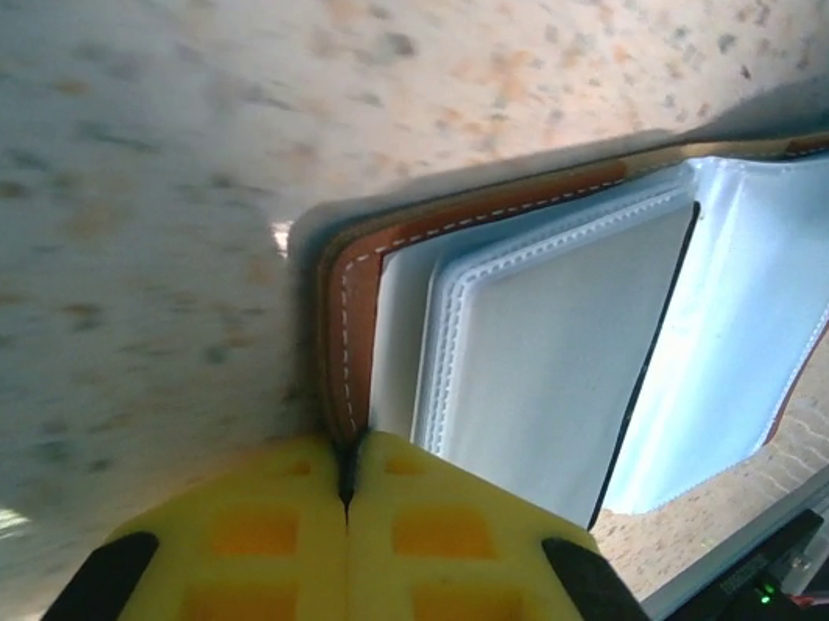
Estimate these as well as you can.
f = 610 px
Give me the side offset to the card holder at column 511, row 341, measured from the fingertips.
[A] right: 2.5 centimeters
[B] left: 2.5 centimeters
A

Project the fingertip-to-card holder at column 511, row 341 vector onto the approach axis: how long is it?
0.8 centimeters

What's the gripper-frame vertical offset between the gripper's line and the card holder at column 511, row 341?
up: 1.8 centimeters

